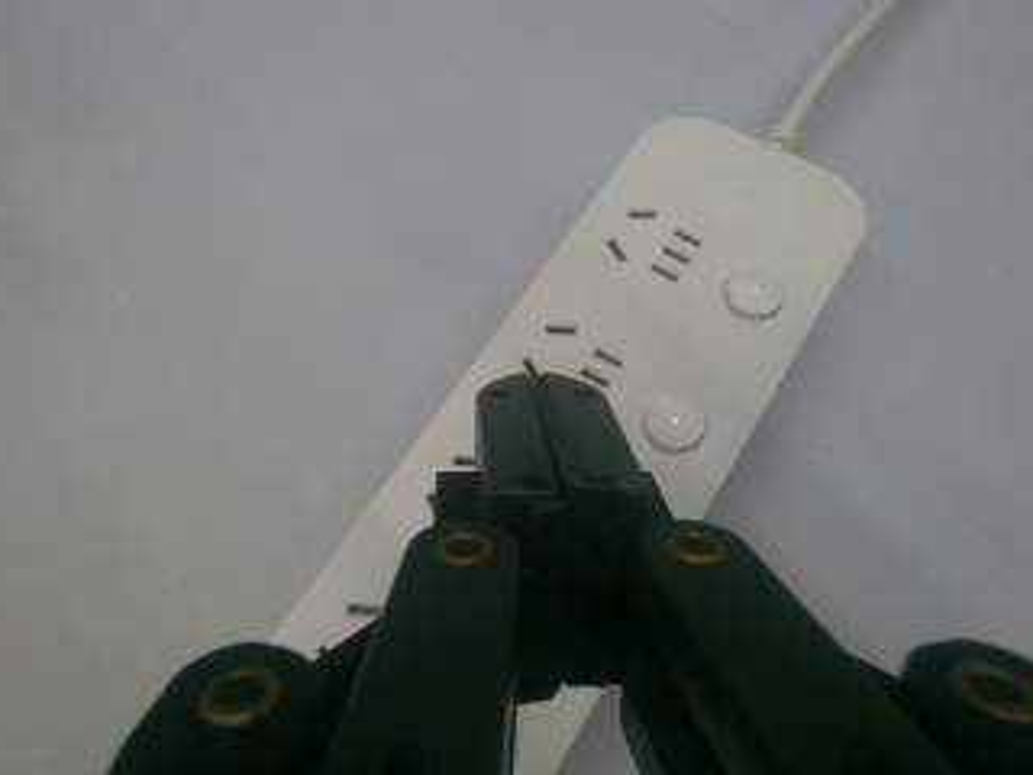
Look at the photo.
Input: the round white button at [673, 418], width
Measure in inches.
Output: 0.6 inches
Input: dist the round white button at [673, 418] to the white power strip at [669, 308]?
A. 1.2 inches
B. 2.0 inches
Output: A. 1.2 inches
